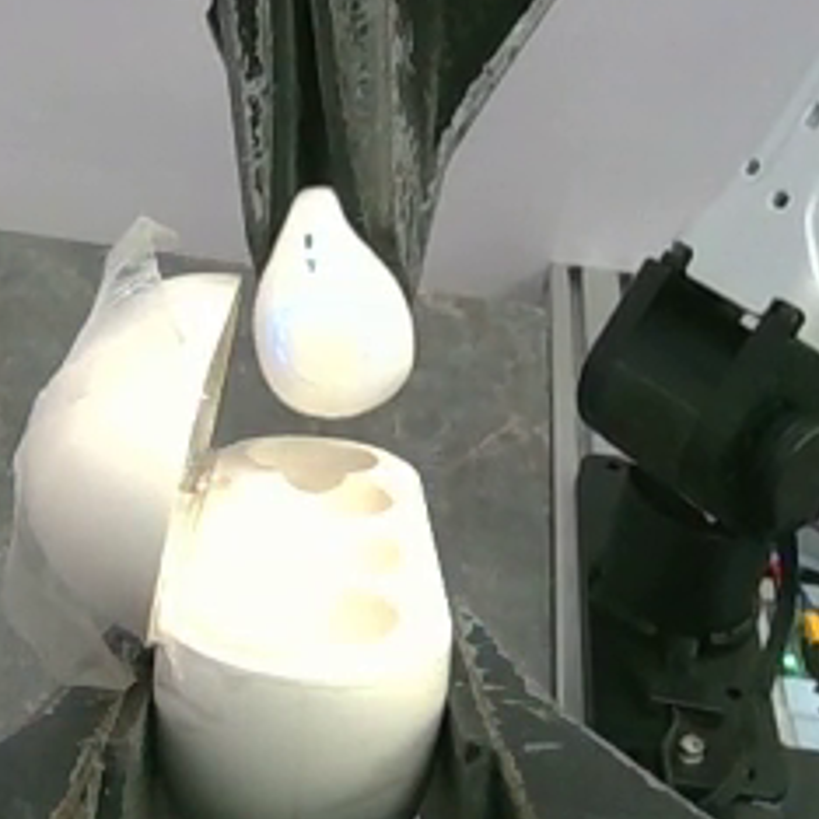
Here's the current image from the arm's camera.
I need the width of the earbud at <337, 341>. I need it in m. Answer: ~0.015 meters
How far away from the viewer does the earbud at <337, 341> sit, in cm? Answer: ~13.4 centimeters
